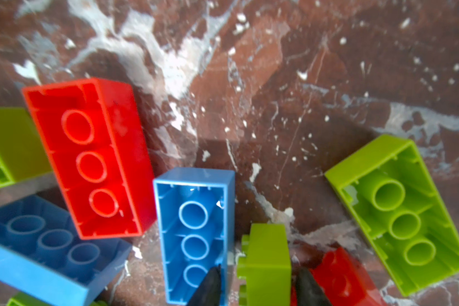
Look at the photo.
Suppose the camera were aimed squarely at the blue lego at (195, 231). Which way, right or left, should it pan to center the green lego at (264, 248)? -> right
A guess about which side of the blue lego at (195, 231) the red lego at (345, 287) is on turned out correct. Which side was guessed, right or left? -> right
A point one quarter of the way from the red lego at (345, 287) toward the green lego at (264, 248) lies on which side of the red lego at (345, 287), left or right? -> left
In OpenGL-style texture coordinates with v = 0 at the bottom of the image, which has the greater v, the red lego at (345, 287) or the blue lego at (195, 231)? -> the blue lego
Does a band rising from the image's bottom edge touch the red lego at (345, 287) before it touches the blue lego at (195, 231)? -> yes
